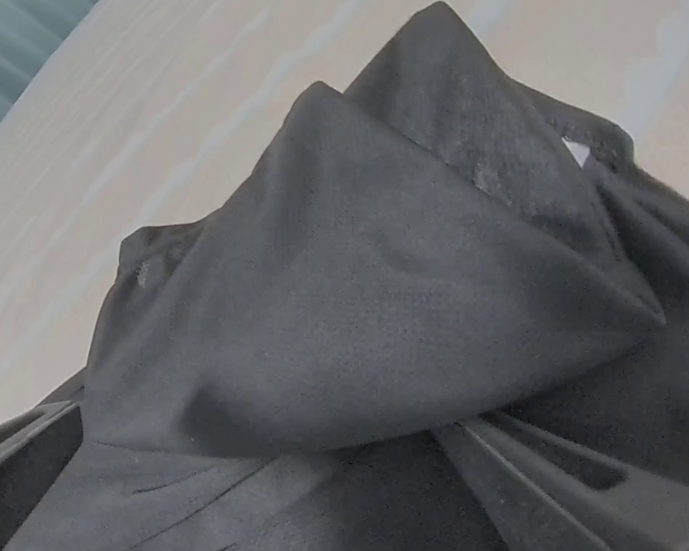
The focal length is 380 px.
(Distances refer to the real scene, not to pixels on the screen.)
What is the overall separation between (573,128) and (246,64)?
0.614 ft

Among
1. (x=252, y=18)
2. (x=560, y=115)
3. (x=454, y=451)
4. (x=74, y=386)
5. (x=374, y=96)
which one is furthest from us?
(x=252, y=18)

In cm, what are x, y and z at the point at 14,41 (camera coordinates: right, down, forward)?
(-112.8, -81.5, 83.2)

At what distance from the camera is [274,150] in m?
0.148

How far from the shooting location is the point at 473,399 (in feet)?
0.304

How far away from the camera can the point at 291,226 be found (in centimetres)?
13.6

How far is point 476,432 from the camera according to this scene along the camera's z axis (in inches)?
3.23

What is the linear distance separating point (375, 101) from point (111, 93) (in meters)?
0.331

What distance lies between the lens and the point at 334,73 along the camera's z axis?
172 mm

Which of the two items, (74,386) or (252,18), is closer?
(74,386)

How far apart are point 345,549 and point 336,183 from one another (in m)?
0.114

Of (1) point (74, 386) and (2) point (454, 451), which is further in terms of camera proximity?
(1) point (74, 386)

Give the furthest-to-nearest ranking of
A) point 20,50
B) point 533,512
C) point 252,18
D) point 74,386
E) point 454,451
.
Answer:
point 20,50
point 252,18
point 74,386
point 454,451
point 533,512

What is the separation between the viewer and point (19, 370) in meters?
0.209

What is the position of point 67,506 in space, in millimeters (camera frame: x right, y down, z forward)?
(-126, 121, 141)

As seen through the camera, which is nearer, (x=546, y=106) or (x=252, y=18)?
(x=546, y=106)

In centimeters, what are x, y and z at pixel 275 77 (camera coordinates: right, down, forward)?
(-3.5, -11.0, 19.2)

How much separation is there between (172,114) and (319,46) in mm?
119

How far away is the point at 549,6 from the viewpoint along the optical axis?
133 millimetres

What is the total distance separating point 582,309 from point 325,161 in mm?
94

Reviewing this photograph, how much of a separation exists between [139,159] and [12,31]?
1.367m

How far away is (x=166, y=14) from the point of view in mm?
334

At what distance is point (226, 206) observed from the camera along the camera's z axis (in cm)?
15.4
